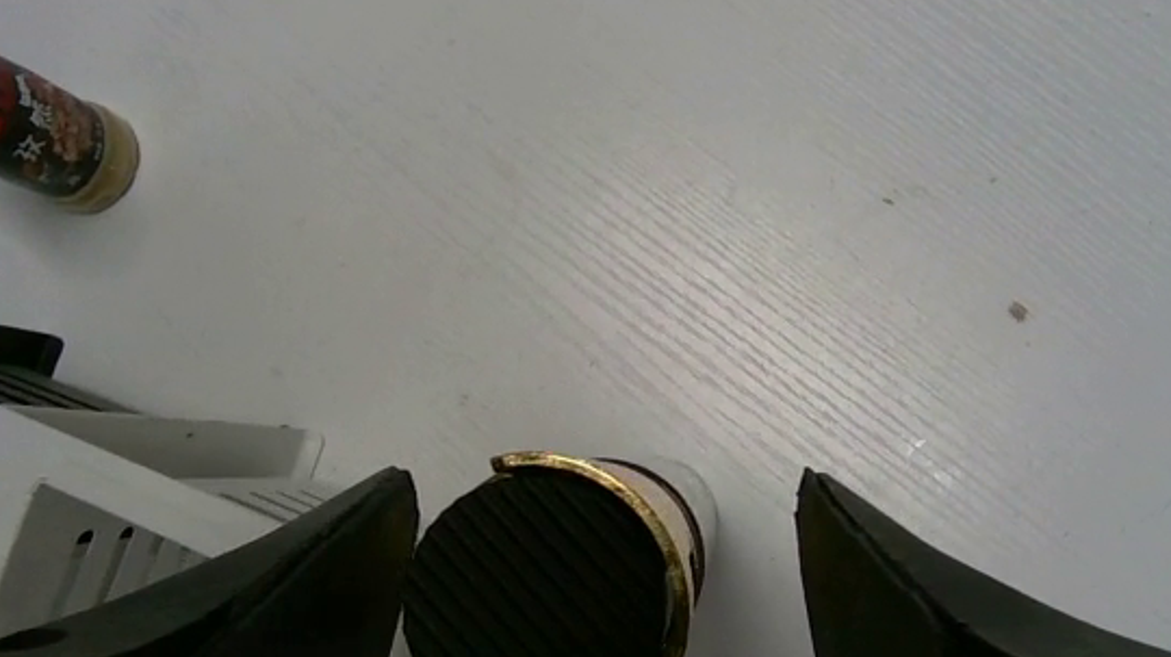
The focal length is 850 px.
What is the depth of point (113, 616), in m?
0.084
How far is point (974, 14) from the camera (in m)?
0.285
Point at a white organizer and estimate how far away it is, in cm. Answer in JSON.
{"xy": [83, 506], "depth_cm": 18.3}
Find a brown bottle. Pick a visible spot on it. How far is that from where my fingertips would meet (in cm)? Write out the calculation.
Where the fingertips would meet: pixel (604, 493), depth ≈ 14.9 cm
Brown bottle: pixel (16, 126), depth ≈ 26.8 cm
Forward = object depth - fingertip depth = 26.8 - 14.9 = 11.9 cm
Right of the fingertips ≈ -19.3 cm
Down from the fingertips ≈ -10.3 cm
Distance = sqrt(forward^2 + right^2 + down^2) = sqrt(11.9^2 + (-19.3)^2 + (-10.3)^2) = 24.9 cm
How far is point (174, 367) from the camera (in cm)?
31.0
